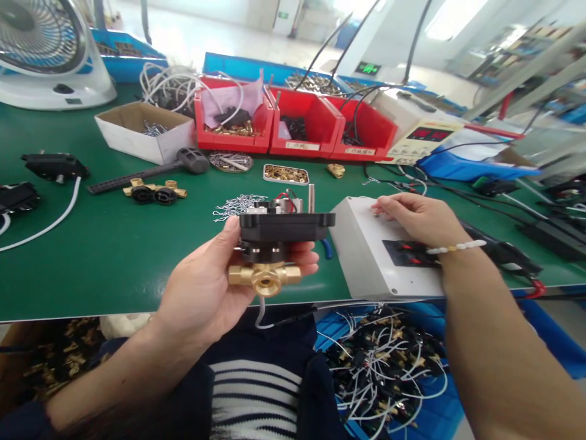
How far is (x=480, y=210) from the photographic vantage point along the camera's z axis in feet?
2.009

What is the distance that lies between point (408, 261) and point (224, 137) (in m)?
0.436

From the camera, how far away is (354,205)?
1.115ft

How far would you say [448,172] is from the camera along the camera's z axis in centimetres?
63.8

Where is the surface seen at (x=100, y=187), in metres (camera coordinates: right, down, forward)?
(-0.309, -0.073, 0.257)

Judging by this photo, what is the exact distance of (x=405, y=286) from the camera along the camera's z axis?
256 millimetres

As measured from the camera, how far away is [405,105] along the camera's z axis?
22.10 inches

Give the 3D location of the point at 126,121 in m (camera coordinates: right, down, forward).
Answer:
(-0.339, -0.271, 0.346)

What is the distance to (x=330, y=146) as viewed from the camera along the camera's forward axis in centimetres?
50.7

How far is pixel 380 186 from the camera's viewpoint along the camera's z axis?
54.4 cm

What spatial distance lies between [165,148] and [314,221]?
15.02 inches

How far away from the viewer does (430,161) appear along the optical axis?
641mm

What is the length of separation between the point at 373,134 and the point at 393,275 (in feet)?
1.682

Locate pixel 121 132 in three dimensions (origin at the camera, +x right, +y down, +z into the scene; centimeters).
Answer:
(-30.4, -21.0, 29.8)

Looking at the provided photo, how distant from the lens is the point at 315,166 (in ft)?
1.738

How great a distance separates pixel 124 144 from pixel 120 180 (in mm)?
115

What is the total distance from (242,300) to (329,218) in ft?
0.346

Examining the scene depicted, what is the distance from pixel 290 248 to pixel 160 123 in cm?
50.0
